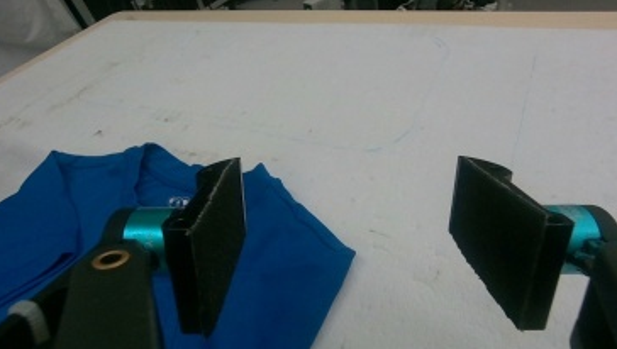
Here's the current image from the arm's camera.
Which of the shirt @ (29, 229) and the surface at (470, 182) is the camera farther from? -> shirt @ (29, 229)
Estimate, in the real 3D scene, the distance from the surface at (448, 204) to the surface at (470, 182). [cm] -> 13.1
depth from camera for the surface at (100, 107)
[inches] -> 16.4
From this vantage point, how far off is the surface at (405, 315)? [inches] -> 7.0
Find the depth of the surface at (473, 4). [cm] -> 181.6
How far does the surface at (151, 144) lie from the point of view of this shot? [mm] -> 311
